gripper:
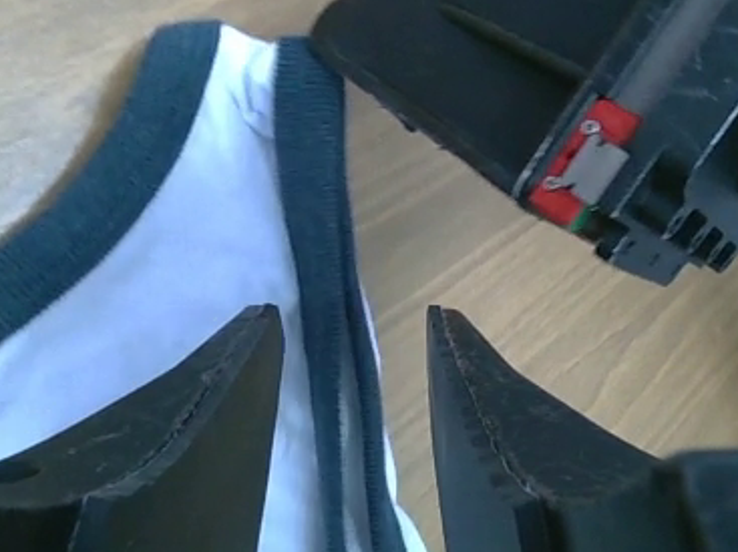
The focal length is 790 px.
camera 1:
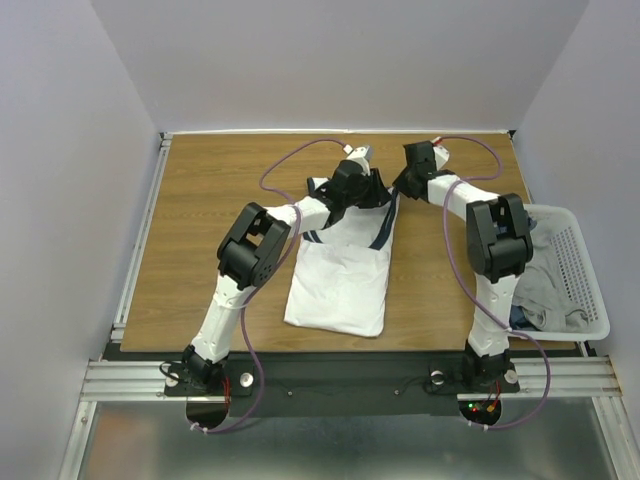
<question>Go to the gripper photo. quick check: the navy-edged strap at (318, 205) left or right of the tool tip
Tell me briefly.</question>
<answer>Relative to the end effector, the navy-edged strap at (318, 205) falls on the left.</answer>
